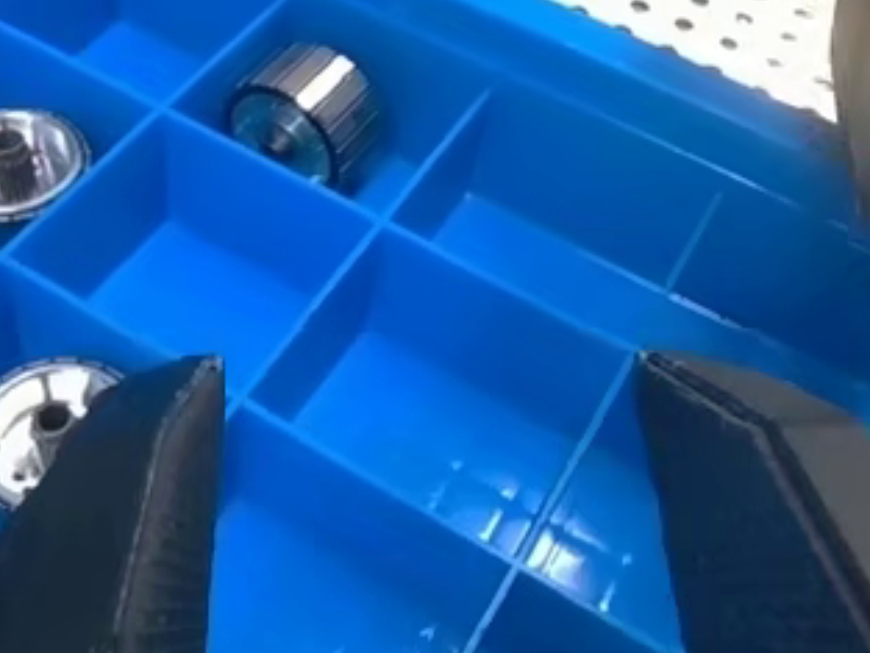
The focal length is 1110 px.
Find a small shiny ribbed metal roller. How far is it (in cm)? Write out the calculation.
Location: (304, 109)
Opposite edges: (250, 78), (374, 140)
Span in the image = sqrt((374 - 250)**2 + (140 - 78)**2) = 139 px
True span ~ 3.4 cm
Distance from the camera = focal length * true span / span in the image = 1110 * 3.4 / 139 = 27.2 cm
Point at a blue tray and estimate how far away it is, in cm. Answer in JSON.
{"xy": [440, 559], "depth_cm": 19.8}
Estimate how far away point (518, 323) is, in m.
0.23
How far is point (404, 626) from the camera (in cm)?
20.9
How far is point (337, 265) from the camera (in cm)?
24.5
